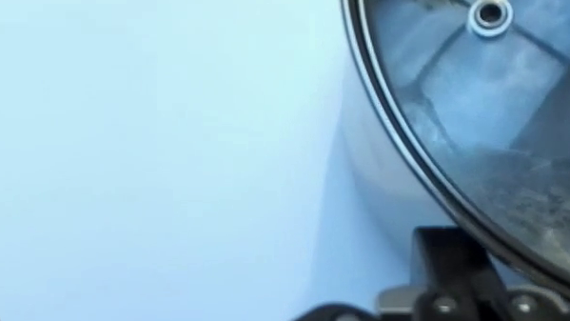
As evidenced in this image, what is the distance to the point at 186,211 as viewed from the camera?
0.247 m

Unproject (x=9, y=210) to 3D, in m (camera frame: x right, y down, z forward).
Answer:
(-0.095, 0.017, 0.245)

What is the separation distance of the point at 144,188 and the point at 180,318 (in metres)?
0.048

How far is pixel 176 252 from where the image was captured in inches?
9.52

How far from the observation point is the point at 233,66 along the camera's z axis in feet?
0.870

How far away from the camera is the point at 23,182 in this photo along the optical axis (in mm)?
248

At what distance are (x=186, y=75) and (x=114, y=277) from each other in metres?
0.078

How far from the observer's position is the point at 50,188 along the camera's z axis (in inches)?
9.76

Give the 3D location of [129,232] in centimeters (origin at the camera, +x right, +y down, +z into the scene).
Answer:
(-5.4, 2.5, 24.3)

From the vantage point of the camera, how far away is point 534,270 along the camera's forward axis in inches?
5.97

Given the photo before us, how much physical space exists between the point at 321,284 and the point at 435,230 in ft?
0.280

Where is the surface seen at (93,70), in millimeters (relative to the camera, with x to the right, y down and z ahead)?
(-70, -33, 262)

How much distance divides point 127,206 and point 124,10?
76mm

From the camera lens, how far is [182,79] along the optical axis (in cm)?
26.3

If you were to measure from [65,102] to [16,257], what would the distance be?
58 mm

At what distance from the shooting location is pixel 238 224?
9.68 inches

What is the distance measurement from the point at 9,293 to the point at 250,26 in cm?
12.9

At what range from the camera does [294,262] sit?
0.242 metres
